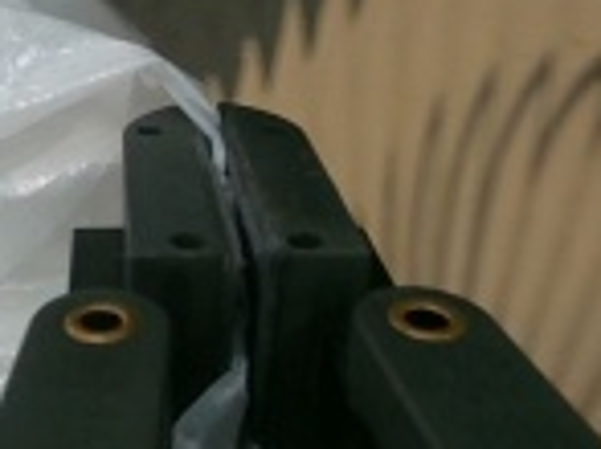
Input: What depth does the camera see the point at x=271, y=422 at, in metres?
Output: 0.09
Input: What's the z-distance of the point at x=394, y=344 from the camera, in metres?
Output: 0.07
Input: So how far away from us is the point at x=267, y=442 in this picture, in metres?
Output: 0.09
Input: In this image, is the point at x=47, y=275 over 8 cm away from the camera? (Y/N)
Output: Y.
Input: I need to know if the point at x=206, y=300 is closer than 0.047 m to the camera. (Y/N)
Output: N.
